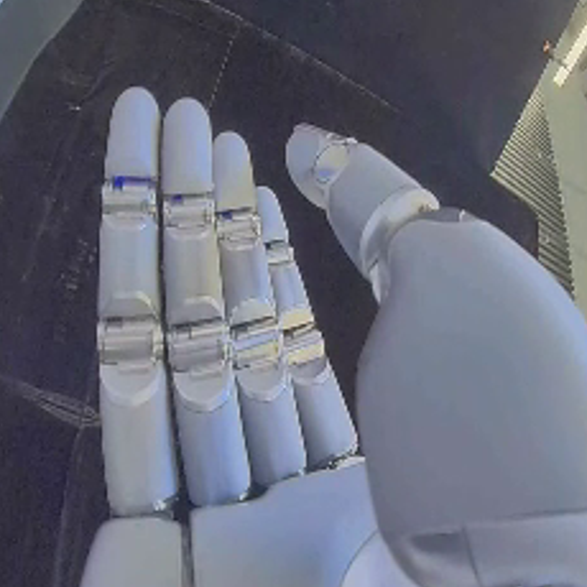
[request] Given point x=575, y=223 and point x=65, y=271, return the one farther from the camera.
[reply] Point x=575, y=223.
[request] Along the viewing direction, how far away is point x=67, y=294?
[reply] About 65.7 centimeters.
[request] how far away is point x=312, y=88 from the camera in this shot
[reply] About 87.7 centimeters.
[request] Find the depth of point x=128, y=82.
[reply] About 74.0 centimeters.
[request] What's the depth to point x=447, y=42?
[reply] About 81.3 centimeters.
[request] What is the distance between the camera and point x=225, y=123?
[reply] About 79.0 centimeters.
